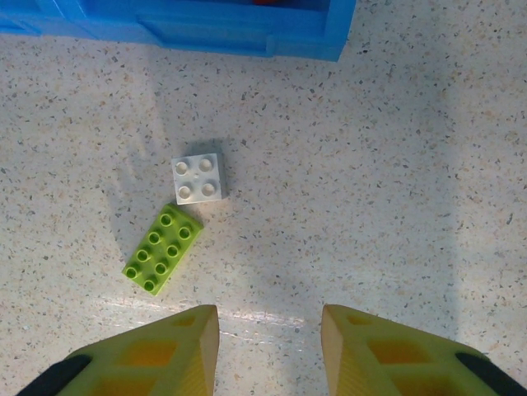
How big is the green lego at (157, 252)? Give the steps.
Physical span ≈ 6.5 cm
Edges: (137, 283), (186, 212)
Span in pixels = √((186 − 137)² + (283 − 212)²) = 86 px
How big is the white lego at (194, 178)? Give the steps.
Physical span ≈ 3.2 cm
Edges: (173, 181), (220, 175)
Span in pixels = √((220 − 173)² + (181 − 175)²) = 47 px
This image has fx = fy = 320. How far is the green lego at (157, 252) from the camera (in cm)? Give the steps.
Distance = focal length × physical span ÷ span in pixels = 320 × 6.5 ÷ 86 = 24.2 cm
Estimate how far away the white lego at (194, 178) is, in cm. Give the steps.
Distance = focal length × physical span ÷ span in pixels = 320 × 3.2 ÷ 47 = 21.8 cm
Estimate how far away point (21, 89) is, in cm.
23.9
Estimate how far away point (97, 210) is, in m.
0.24
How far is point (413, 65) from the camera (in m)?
0.21
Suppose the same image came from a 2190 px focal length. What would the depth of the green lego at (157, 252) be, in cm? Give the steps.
Distance = focal length × physical span ÷ span in pixels = 2190 × 6.5 ÷ 86 = 165.5 cm
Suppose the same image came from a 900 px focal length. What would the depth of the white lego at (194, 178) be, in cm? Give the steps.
Distance = focal length × physical span ÷ span in pixels = 900 × 3.2 ÷ 47 = 61.3 cm
